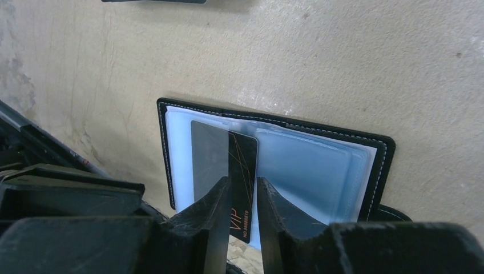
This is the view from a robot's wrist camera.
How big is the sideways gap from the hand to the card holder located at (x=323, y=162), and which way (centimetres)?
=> right: 4.5
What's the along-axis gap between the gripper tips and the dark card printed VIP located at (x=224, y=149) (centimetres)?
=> 2.6
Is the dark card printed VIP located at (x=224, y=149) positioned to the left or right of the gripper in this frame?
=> left
